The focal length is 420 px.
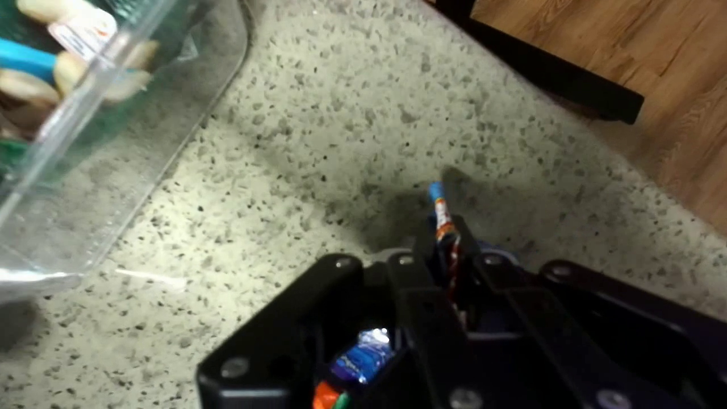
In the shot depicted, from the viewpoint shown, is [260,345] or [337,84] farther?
[337,84]

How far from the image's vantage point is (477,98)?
0.636 feet

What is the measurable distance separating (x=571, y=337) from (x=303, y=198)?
0.128 metres

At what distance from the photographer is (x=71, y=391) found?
183 millimetres

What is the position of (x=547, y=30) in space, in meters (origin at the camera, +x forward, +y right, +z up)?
(1.088, 0.472, 0.457)

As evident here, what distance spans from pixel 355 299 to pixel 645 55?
1.266 metres

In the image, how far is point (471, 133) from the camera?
7.55 inches

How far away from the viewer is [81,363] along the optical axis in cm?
18.5

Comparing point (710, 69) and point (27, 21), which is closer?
point (27, 21)

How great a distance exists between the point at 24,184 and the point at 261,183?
9.2 cm

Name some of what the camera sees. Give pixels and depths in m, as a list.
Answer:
- packet (442, 213): 0.163 m

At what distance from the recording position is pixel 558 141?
0.191m

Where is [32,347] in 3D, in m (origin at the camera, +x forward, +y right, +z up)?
(0.186, -0.148, -0.063)

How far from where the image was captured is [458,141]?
0.628 feet

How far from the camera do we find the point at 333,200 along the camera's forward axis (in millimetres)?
190

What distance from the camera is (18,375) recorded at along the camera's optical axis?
18.5 cm

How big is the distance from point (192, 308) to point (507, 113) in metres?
0.168

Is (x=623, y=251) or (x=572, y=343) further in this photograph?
(x=623, y=251)
